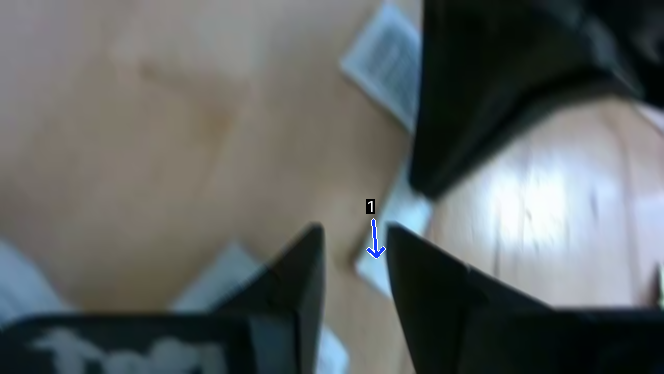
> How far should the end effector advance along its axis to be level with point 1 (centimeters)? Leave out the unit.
1.4
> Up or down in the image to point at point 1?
down
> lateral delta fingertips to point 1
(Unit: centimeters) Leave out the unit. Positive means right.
+0.7
